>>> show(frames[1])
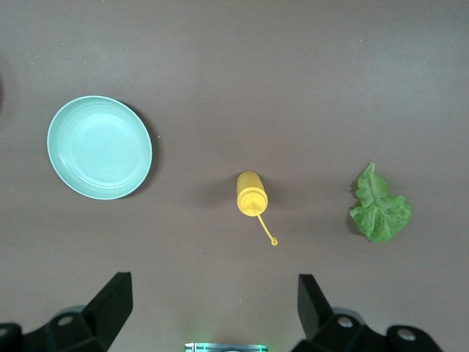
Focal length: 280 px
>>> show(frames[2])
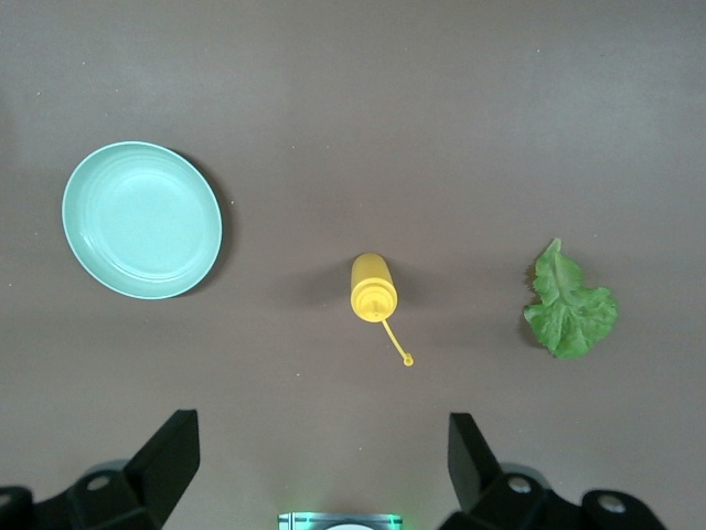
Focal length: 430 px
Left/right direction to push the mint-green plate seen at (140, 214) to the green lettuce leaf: right.
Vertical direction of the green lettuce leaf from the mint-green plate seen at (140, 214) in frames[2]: down
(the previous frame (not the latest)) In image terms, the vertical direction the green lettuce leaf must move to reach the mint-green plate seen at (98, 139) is up.
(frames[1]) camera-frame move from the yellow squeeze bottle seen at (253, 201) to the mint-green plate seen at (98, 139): 29 cm left, 11 cm up and 12 cm forward
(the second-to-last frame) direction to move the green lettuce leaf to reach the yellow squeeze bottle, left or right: left
